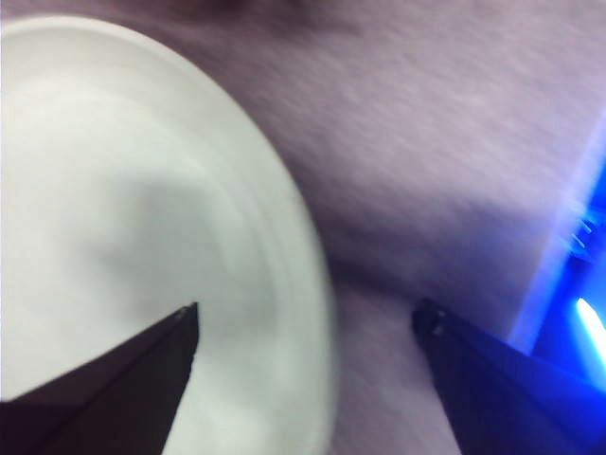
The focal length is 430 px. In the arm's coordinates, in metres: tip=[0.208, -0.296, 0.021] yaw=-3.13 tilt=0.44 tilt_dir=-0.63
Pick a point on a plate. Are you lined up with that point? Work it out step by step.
Plate: pixel (150, 203)
Where the gripper would land: (324, 303)
Error right in the picture ≈ -0.065 m
Error up in the picture ≈ 0.034 m
Picture right, in the arm's axes = (cos(yaw), sin(yaw)) = (cos(-3.13), sin(-3.13)) = (-1.000, -0.012)
Picture up, in the arm's axes = (-sin(yaw), cos(yaw)) = (0.012, -1.000)
Move = error right × picture right + error up × picture up = -0.065 × (-1.000, -0.012) + 0.034 × (0.012, -1.000) = (0.065, -0.033) m
New position = tip + move = (0.208, -0.296) + (0.065, -0.033) = (0.273, -0.329) m
Distance to move = √(0.065² + (-0.033)²) = 0.073 m
Lined up (within 0.02 m)? 0.073 ≥ 0.02, so no
